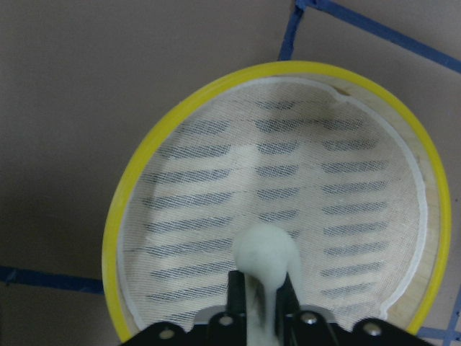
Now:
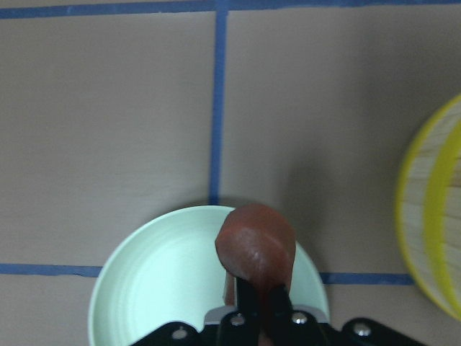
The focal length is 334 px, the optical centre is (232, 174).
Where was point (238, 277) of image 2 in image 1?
on the gripper
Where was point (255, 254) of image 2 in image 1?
moved
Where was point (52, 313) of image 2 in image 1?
out of view
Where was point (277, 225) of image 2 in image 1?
moved
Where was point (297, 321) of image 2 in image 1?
on the gripper
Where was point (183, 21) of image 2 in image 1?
out of view
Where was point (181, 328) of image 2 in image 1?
on the gripper
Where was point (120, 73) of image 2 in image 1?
out of view
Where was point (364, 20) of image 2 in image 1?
out of view
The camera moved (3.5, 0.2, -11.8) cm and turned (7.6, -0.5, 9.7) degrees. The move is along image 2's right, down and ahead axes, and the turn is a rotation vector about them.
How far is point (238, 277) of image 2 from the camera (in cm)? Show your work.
Same point in image 1: it moves with the camera, so can't triangulate
Estimated depth ≈ 15.0 cm
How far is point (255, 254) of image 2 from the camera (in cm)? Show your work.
Same point in image 1: it moved, so can't triangulate
Estimated depth ≈ 14.0 cm
